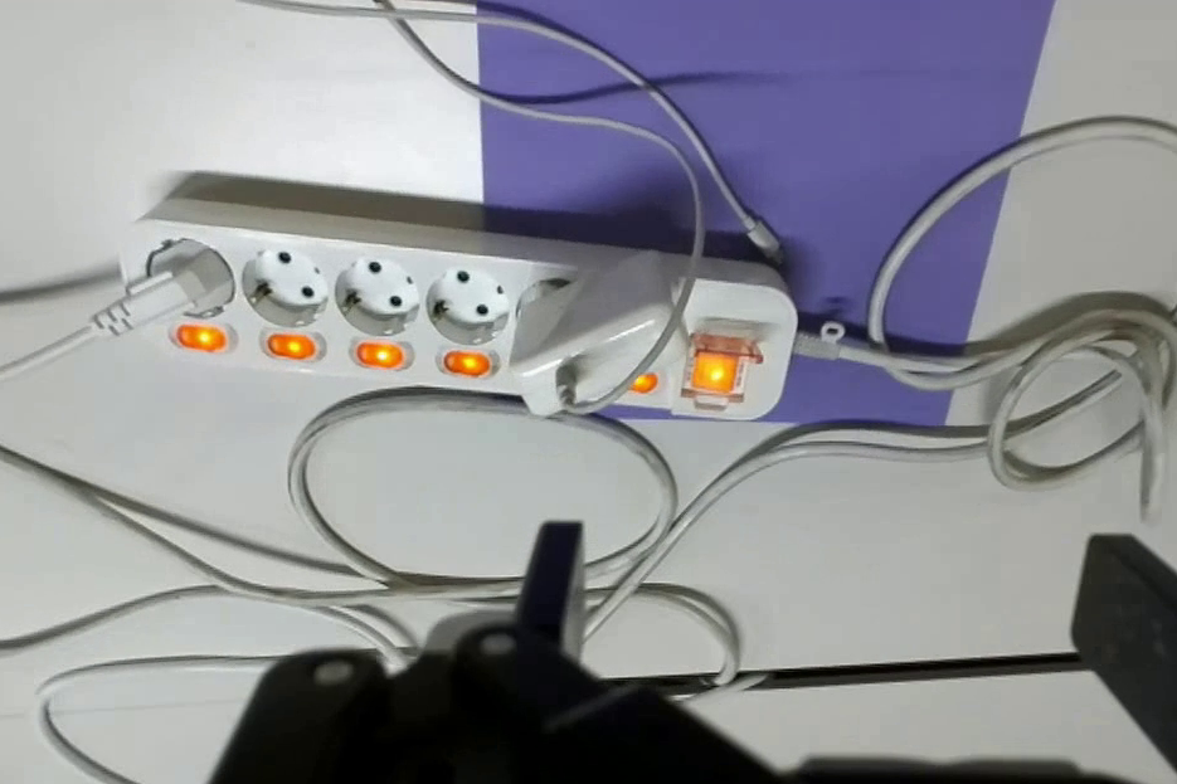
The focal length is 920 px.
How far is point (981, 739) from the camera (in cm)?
68.2
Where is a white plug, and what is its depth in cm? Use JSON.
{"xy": [593, 325], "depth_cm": 37.1}
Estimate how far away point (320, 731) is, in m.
0.097
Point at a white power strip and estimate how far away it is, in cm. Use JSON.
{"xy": [382, 300], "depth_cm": 45.2}
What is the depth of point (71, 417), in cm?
50.1
